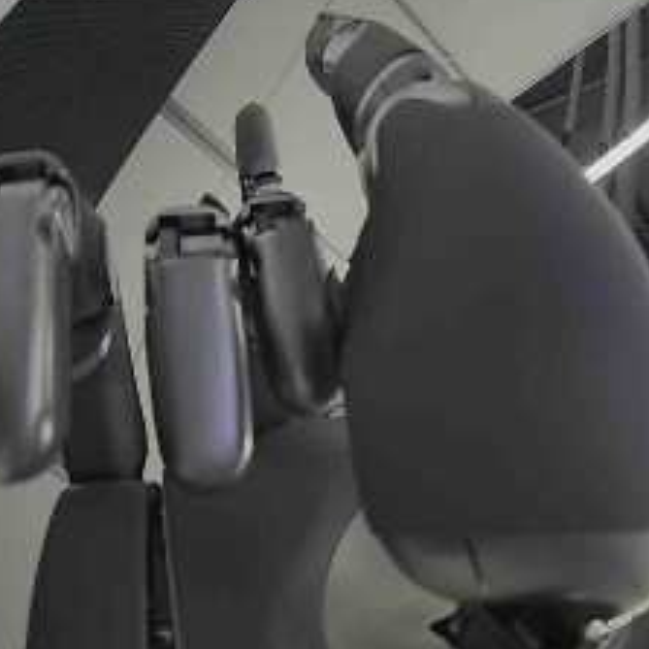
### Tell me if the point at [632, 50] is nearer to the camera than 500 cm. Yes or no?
Yes

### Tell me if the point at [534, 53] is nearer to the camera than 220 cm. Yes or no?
Yes

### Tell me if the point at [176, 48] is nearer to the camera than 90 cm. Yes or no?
Yes

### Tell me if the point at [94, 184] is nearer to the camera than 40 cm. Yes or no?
No

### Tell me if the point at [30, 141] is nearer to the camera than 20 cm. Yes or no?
No

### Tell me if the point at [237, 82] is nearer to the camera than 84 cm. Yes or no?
No

